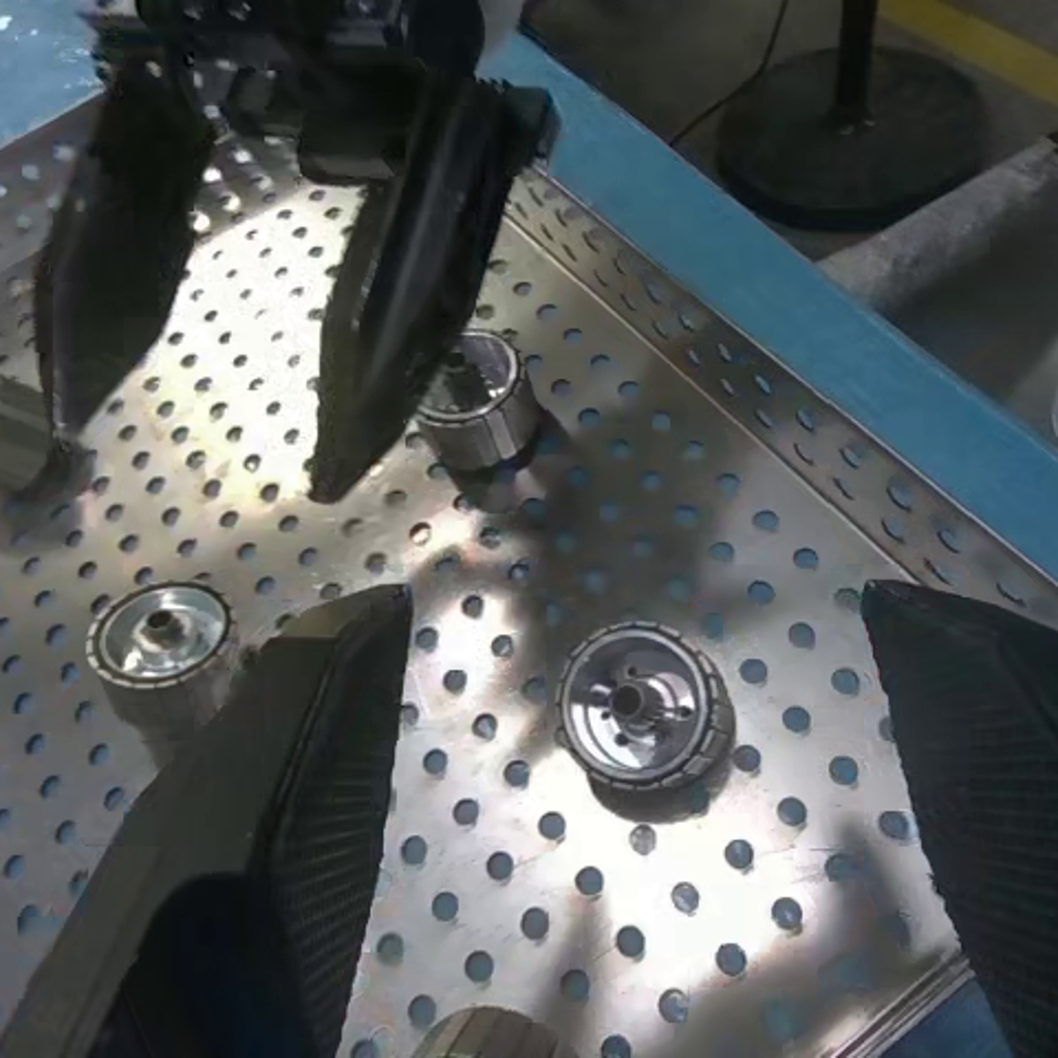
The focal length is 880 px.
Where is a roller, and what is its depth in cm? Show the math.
Position in the image: (644, 704)
Edges: (589, 640), (695, 781)
Size in the image = √((695 - 589)² + (781 - 640)²) = 176 px
Physical size ≈ 4.0 cm
Depth = focal length × physical size / size in the image = 880 × 4.0 / 176 = 20.0 cm
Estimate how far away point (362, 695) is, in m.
0.08
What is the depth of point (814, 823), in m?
0.18
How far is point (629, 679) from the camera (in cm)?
20.4
